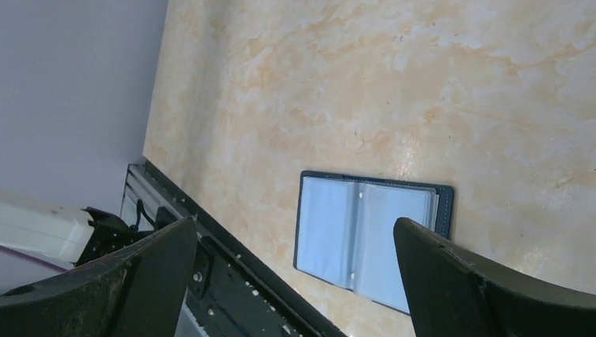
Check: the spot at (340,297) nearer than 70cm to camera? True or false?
true
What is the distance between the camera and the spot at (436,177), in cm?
around 25.5cm
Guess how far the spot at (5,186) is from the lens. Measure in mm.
around 631mm
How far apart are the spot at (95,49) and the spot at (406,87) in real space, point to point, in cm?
around 62.9cm
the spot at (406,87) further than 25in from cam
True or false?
false
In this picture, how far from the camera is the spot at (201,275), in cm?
around 48.6cm
